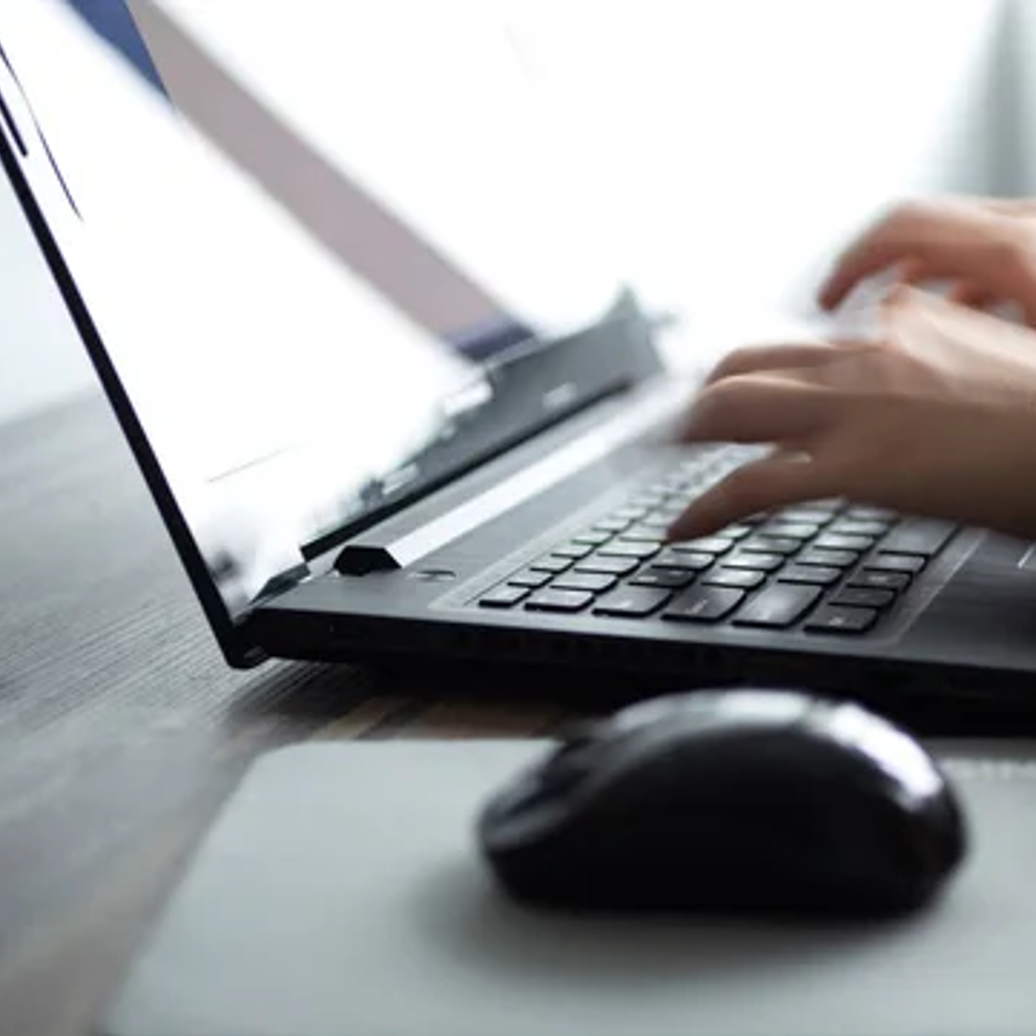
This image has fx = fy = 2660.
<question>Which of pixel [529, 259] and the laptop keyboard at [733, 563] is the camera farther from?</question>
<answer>pixel [529, 259]</answer>
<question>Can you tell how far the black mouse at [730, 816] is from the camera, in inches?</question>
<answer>21.0</answer>
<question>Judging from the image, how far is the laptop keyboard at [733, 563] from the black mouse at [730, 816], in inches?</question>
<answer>7.0</answer>
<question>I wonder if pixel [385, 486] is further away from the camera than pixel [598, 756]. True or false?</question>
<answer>true</answer>
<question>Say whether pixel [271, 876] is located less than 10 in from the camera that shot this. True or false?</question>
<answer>false</answer>
